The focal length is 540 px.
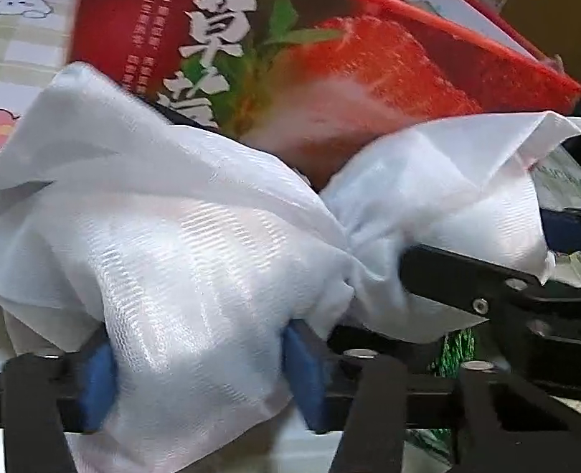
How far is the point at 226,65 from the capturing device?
23.3 centimetres

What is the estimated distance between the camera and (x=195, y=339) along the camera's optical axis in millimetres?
136

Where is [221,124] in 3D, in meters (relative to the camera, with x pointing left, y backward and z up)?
(0.033, -0.255, 0.054)

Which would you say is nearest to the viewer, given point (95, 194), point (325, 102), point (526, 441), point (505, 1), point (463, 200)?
point (526, 441)

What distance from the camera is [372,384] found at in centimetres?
9.5

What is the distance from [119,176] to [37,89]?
0.672ft

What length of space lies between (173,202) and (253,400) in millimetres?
60

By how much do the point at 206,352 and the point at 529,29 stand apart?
706 mm

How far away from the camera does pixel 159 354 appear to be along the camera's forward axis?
130 mm

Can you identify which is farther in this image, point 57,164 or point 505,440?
point 57,164

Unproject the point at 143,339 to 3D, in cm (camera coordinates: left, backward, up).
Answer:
(3.6, -12.9, -2.6)

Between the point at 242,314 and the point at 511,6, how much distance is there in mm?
659

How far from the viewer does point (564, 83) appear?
0.939 ft

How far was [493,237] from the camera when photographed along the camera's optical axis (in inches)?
7.81

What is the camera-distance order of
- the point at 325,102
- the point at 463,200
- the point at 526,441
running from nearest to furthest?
the point at 526,441
the point at 463,200
the point at 325,102

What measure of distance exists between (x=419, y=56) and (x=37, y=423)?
9.38 inches

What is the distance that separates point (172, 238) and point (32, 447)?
0.270ft

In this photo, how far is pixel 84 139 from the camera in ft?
0.48

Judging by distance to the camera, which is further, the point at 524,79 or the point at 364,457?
the point at 524,79

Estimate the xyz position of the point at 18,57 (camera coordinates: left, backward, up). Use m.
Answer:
(0.182, -0.318, 0.121)

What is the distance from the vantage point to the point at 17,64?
313 millimetres

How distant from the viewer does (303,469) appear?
0.20 m
